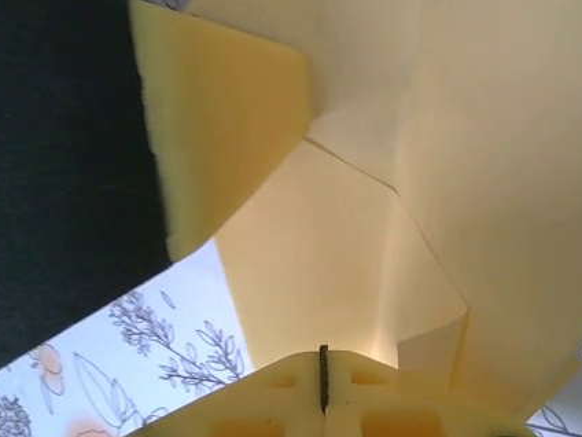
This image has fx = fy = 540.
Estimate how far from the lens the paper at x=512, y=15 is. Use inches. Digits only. 3.5
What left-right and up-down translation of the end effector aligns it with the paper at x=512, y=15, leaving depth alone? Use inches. 1.2 to the right, then 2.3 up
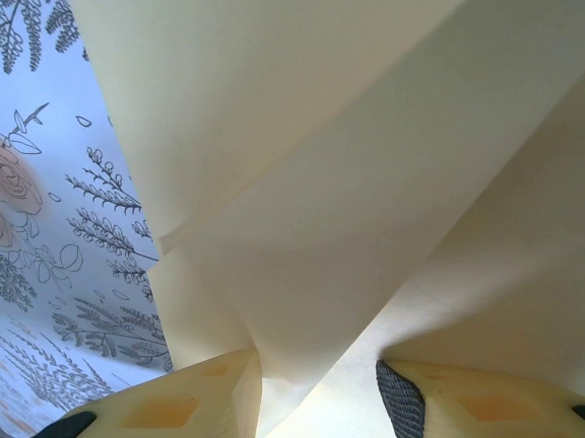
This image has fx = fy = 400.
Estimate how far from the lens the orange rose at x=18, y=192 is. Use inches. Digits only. 4.7
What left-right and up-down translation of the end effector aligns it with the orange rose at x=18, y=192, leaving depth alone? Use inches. 3.7 to the left, then 1.1 up
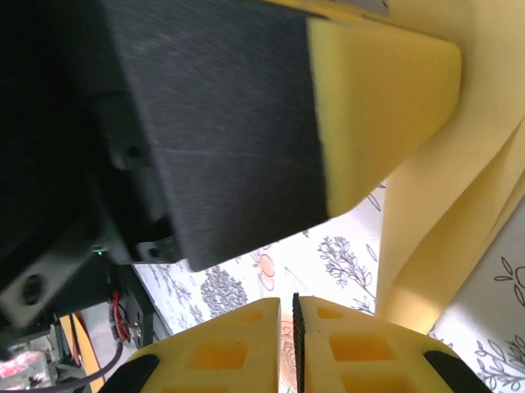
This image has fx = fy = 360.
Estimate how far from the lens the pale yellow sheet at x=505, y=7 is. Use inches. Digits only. 2.9
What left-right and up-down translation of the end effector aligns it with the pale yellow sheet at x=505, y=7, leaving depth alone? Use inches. 1.7 to the right, then 2.8 up
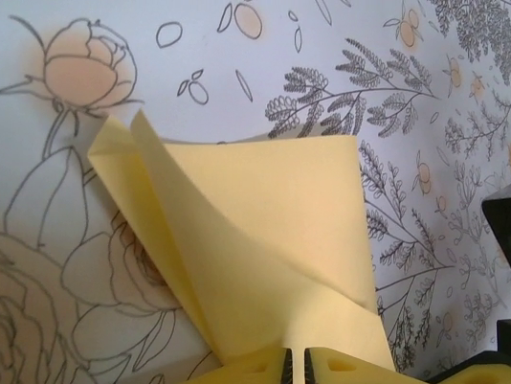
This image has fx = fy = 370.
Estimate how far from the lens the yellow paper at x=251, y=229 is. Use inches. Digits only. 3.8
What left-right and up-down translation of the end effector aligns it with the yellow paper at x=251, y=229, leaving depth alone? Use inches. 0.5 to the left, then 1.2 up
